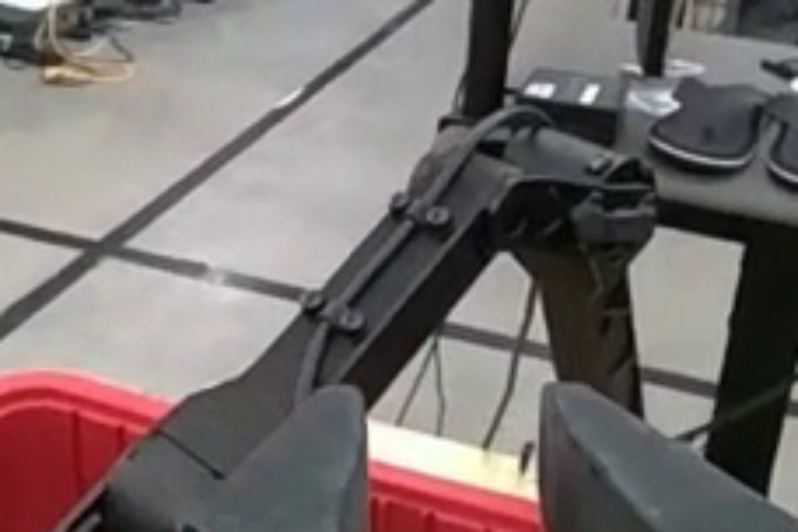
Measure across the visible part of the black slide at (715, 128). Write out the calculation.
Physical size ~ 11.2 cm
Endpoints: (657, 124), (758, 132)
Apparent size = sqrt((758 - 657)**2 + (132 - 124)**2) = 101 px
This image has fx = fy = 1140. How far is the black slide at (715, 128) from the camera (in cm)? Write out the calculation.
Distance from the camera = focal length * physical size / apparent size = 1140 * 11.2 / 101 = 126.4 cm
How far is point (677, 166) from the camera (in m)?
1.24
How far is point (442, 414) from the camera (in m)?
2.56
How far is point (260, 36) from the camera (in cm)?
491.1
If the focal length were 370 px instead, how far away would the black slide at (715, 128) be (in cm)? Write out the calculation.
Distance from the camera = focal length * physical size / apparent size = 370 * 11.2 / 101 = 41.0 cm
